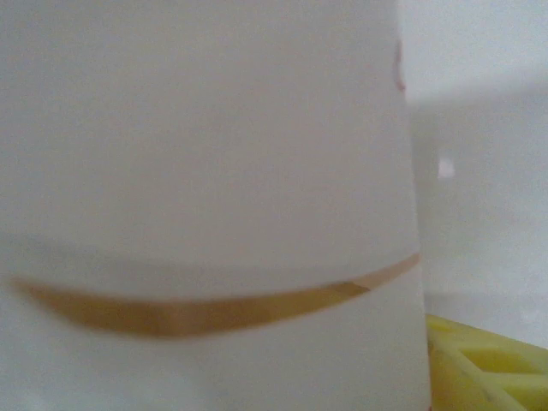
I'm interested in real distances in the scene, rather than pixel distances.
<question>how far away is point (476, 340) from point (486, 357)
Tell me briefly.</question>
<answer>roughly 0.004 meters</answer>
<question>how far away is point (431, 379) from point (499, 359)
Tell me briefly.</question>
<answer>roughly 0.015 meters</answer>
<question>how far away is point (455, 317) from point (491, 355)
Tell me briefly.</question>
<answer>roughly 0.060 meters</answer>
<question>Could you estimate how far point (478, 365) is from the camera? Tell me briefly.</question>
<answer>0.072 meters.</answer>
